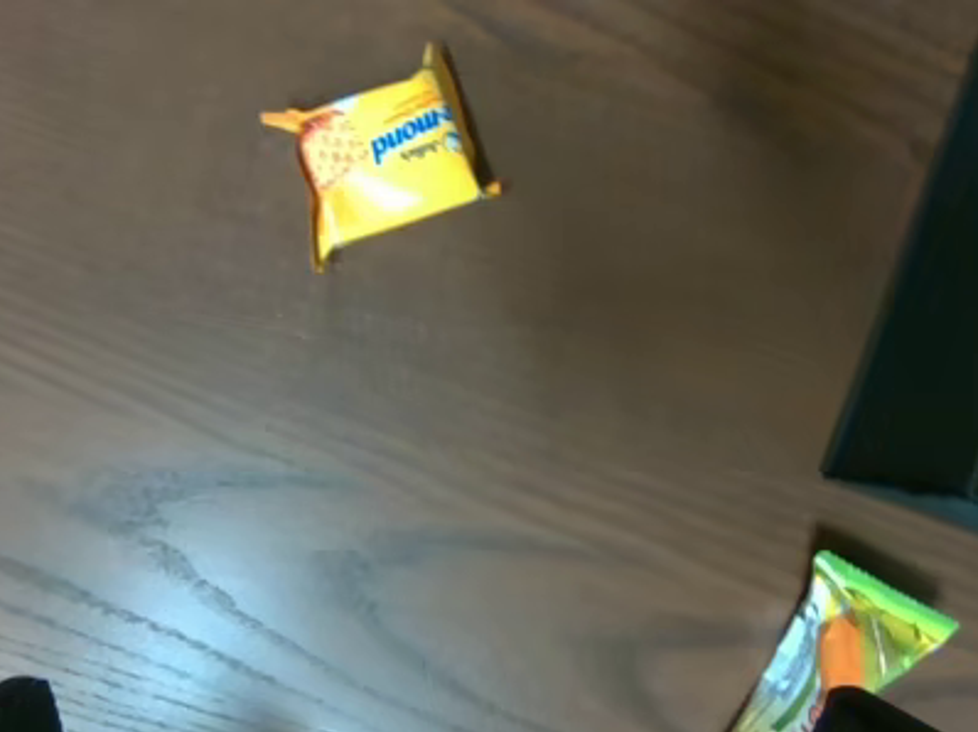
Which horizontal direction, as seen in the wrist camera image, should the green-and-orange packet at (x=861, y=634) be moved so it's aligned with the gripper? left
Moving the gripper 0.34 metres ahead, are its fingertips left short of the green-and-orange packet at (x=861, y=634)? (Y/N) N
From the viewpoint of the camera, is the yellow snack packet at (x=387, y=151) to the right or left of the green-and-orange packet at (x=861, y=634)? left
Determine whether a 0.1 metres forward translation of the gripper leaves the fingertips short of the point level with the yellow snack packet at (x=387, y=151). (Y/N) Y
